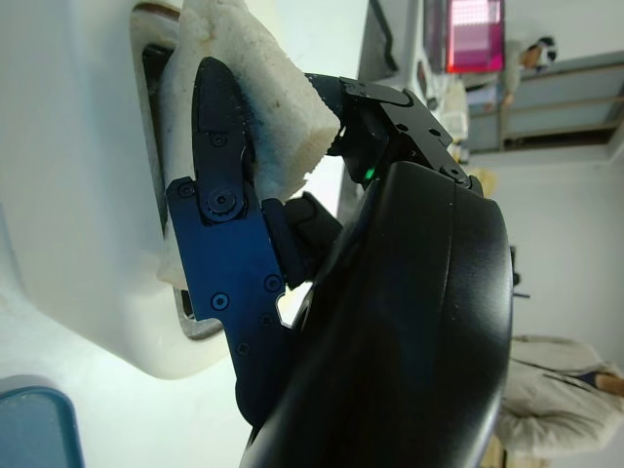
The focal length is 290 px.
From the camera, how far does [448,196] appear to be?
0.073 m

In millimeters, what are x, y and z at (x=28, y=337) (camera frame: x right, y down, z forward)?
(-209, 84, 220)

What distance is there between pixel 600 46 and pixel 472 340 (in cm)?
307.7

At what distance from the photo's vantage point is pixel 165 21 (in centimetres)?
14.4

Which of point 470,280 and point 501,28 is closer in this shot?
point 470,280

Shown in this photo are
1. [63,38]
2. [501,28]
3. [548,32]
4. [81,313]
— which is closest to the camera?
[63,38]

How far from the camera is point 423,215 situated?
0.222 feet

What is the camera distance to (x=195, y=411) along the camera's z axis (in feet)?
1.187

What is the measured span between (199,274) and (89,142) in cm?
9.5

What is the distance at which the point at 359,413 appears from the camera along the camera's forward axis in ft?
0.169

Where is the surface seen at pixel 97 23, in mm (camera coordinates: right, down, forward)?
(-85, -86, 120)

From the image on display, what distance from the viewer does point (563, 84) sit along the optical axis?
8.873 feet

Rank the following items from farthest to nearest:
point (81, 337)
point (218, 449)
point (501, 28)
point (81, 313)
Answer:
point (501, 28)
point (218, 449)
point (81, 337)
point (81, 313)

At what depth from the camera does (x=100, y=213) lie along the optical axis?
0.423ft

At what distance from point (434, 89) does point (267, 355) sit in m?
1.445

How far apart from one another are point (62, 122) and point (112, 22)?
4.8 centimetres

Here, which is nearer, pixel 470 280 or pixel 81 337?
pixel 470 280

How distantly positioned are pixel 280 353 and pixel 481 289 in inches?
1.87

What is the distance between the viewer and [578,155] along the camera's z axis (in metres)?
3.320

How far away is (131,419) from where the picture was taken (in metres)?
0.295

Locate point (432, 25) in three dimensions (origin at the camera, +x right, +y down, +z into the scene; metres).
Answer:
(0.535, -0.829, 1.185)

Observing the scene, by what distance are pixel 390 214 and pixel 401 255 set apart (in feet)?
0.033
